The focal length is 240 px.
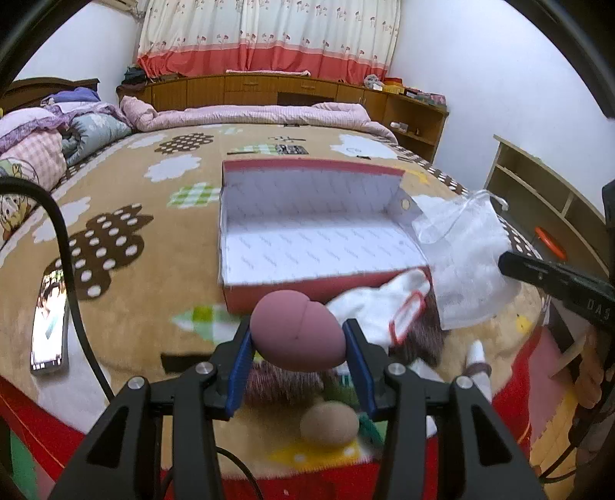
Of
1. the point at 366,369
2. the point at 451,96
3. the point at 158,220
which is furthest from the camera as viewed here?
the point at 451,96

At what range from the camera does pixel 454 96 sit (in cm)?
131.7

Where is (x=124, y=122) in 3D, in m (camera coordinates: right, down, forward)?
(-0.923, -0.751, 0.827)

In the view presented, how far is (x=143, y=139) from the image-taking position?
772 mm

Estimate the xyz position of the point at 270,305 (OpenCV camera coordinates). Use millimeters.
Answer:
(-12, 19, 103)

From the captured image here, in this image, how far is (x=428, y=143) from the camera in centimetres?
174.4

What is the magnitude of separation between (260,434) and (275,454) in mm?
22

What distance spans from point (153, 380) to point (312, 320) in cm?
17.7

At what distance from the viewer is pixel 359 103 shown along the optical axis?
1.981 metres

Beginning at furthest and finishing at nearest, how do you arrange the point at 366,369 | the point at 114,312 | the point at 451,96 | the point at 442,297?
the point at 451,96 → the point at 114,312 → the point at 442,297 → the point at 366,369

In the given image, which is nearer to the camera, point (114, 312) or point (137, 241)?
point (114, 312)

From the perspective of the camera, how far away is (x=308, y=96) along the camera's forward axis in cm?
197.4

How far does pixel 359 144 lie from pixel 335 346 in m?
0.911

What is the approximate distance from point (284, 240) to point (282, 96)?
2.322 m

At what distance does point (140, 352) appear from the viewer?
176 millimetres

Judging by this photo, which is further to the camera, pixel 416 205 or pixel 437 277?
pixel 416 205

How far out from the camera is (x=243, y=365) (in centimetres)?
8.7

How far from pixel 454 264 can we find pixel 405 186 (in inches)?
17.41

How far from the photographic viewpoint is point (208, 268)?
0.863ft

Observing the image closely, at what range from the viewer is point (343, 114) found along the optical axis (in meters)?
1.015

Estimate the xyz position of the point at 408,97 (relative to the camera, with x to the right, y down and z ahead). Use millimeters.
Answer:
(1004, -1491, 1562)

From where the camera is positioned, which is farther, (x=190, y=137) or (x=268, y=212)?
(x=190, y=137)

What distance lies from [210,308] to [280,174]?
0.193 m
